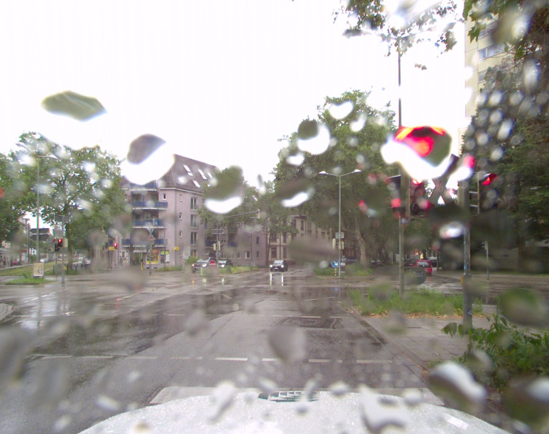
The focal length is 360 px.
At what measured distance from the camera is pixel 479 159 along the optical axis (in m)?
6.76

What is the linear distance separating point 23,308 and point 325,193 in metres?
30.8

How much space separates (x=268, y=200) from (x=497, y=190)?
193 ft

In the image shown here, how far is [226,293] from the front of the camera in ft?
97.8

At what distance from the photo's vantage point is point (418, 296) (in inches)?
434

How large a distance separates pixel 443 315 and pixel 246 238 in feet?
198

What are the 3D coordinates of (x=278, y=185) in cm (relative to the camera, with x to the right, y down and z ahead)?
(36, -291, 3541)

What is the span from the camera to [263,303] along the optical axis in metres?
11.1

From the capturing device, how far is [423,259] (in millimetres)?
7070

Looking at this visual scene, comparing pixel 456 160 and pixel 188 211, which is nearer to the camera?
pixel 456 160

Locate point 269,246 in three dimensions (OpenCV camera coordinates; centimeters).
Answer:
(-100, 562, 6730)

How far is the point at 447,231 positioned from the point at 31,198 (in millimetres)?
41403

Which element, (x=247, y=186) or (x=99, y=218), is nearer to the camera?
(x=99, y=218)

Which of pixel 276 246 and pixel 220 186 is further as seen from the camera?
pixel 276 246

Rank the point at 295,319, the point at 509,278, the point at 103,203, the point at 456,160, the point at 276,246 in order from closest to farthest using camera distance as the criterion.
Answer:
the point at 509,278, the point at 456,160, the point at 295,319, the point at 103,203, the point at 276,246

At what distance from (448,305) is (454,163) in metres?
4.37

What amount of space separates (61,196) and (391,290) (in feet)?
111

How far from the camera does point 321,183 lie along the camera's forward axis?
114 ft

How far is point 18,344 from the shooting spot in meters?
6.26

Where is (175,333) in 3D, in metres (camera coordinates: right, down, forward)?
(-1.99, 2.32, 7.02)

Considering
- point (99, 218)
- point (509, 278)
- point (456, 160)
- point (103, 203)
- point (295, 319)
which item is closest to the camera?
point (509, 278)

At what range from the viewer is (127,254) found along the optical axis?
177ft

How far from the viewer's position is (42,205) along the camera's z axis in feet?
104
